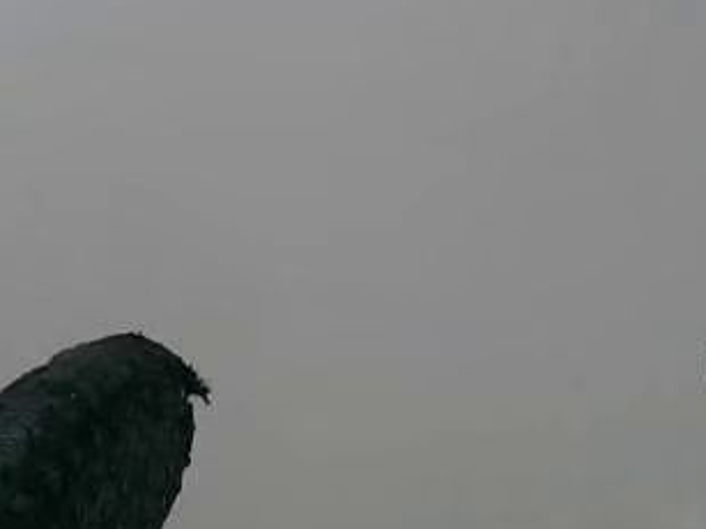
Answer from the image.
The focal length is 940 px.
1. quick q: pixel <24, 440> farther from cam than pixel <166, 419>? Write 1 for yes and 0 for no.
0
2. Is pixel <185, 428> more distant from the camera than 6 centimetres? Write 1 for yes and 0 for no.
1
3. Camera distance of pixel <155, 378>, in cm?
9.1
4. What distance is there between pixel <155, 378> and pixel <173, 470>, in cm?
1.1
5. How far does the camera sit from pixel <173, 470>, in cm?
9.6
